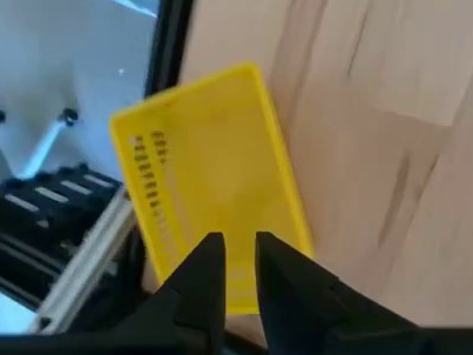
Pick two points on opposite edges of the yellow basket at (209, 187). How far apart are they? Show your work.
Real size ≈ 15.8 cm
Edges: (180, 85), (252, 313)
Size in the image = √((252 − 180)² + (313 − 85)²) = 239 px
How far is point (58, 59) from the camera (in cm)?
132.9
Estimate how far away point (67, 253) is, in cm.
39.9
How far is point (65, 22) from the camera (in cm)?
128.0
